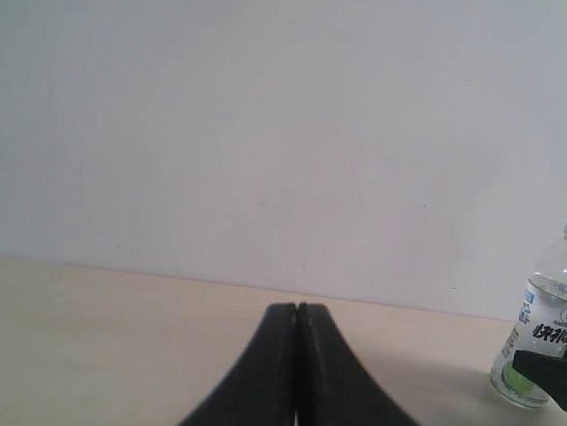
| the bottle at pixel (x=549, y=322) vs the spot at pixel (x=9, y=137) nearer | bottle at pixel (x=549, y=322) |
| camera depth of the spot at pixel (x=329, y=264) (centimetres) | 69 |
| the spot at pixel (x=363, y=7) distance from viewpoint (centimetres) | 57 |
| depth at the spot at pixel (x=245, y=147) (centimetres) | 62 |
| point-to-point distance the bottle at pixel (x=549, y=322)–the spot at pixel (x=294, y=208) (centimetres) | 31 |
| camera-to-spot at pixel (x=489, y=58) distance (centimetres) | 61 |
